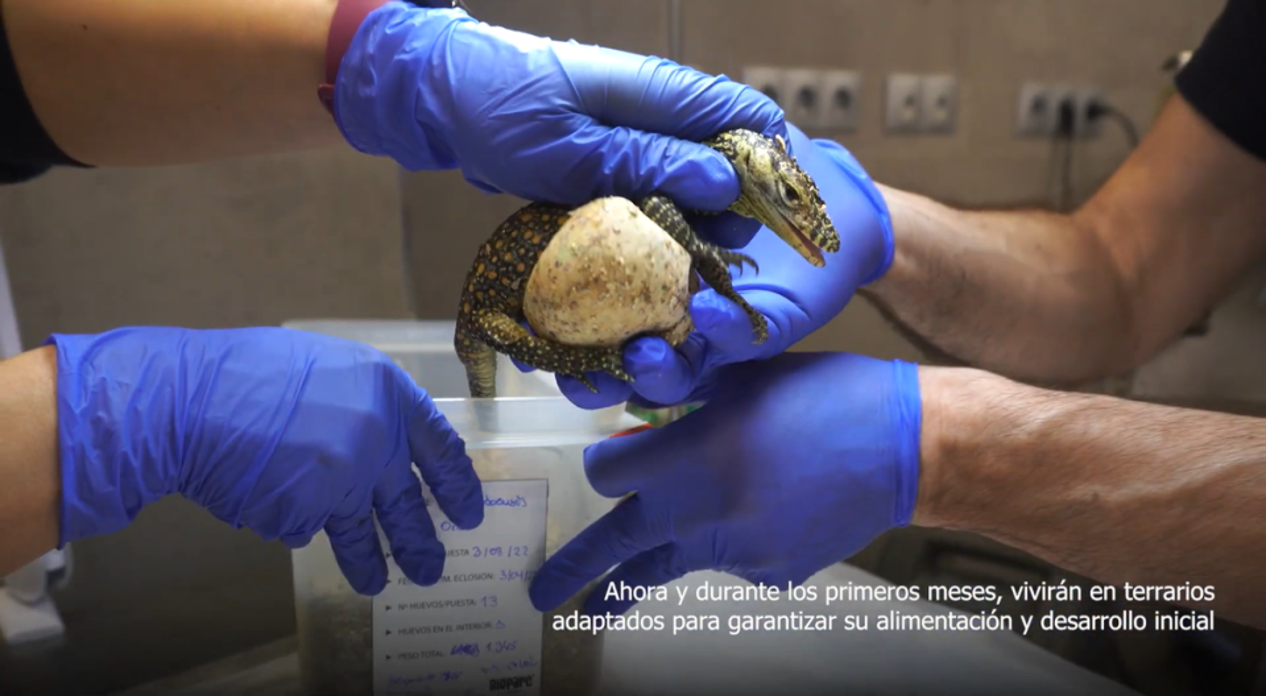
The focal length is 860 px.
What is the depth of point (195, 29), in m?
0.41
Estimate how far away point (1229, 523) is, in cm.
35.7
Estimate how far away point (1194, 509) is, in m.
0.36
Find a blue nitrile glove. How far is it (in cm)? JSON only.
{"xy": [259, 443], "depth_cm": 34.3}
